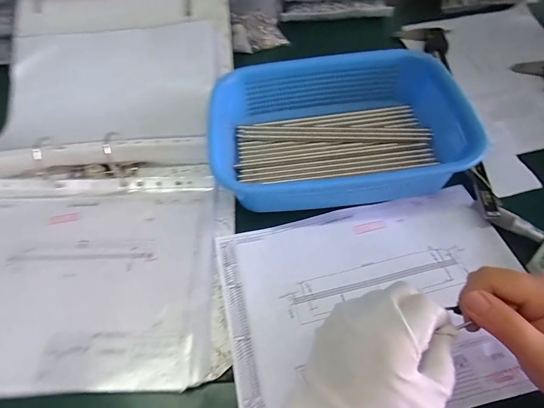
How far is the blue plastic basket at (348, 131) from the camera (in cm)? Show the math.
Edge pixels: (208, 155), (482, 125)
Physical span ~ 34.4 cm
Span in the image = sqrt((482 - 208)**2 + (155 - 125)**2) = 276 px
Focal length ~ 340 px
Depth = focal length * physical span / span in the image = 340 * 34.4 / 276 = 42.4 cm
